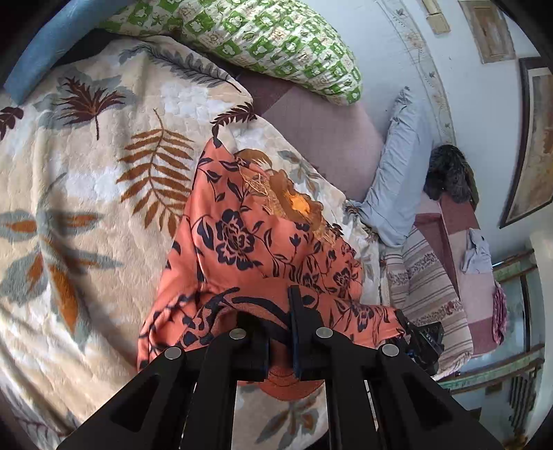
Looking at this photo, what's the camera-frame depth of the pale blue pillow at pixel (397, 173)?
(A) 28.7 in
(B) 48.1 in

(A) 28.7 in

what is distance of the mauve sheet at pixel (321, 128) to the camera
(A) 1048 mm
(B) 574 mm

(B) 574 mm

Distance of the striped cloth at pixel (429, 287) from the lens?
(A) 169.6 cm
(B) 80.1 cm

(B) 80.1 cm

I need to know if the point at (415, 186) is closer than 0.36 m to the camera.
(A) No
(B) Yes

(A) No

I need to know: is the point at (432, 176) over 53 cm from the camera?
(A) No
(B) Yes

(B) Yes

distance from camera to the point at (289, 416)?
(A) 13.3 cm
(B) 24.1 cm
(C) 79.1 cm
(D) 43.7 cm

(B) 24.1 cm

